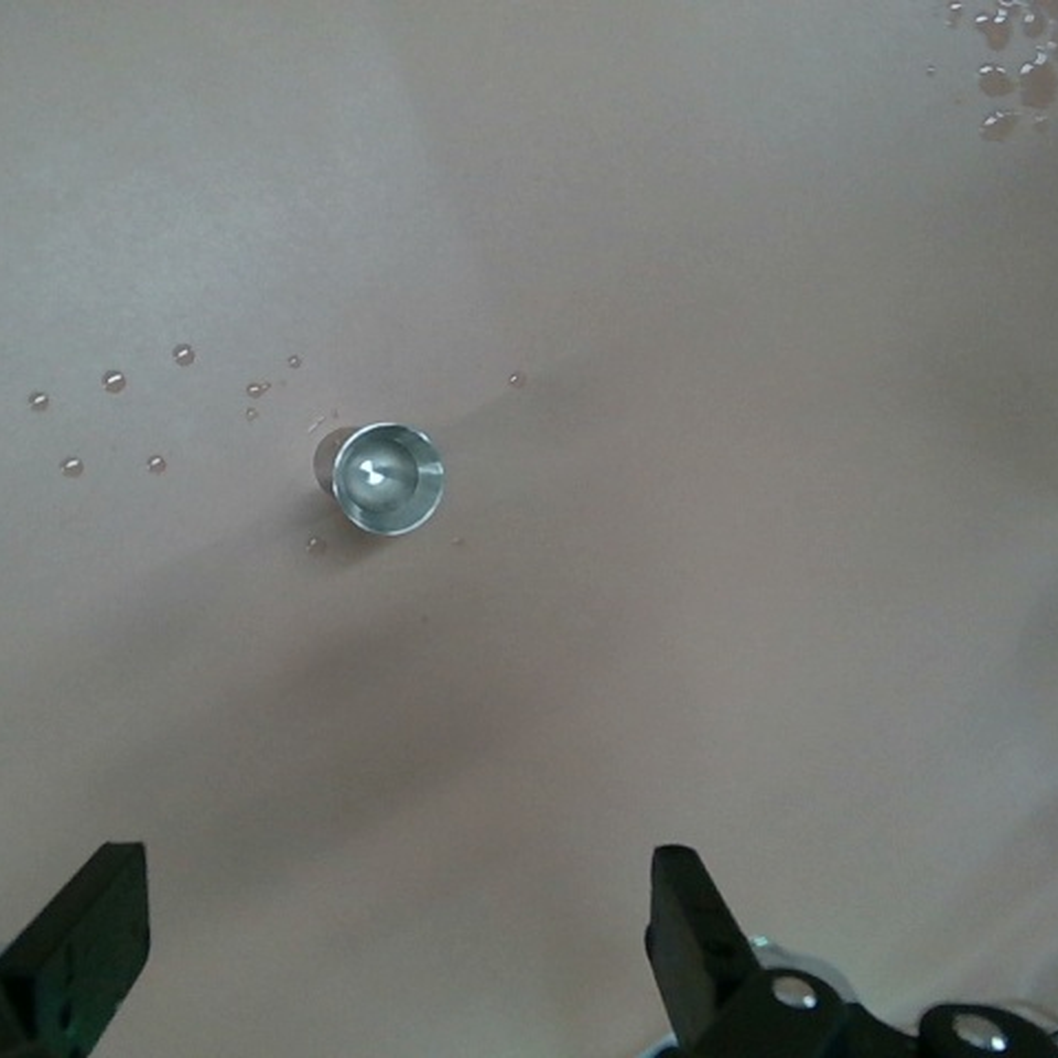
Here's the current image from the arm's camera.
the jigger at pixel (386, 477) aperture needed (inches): 1.9
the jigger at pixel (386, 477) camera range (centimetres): 37.2
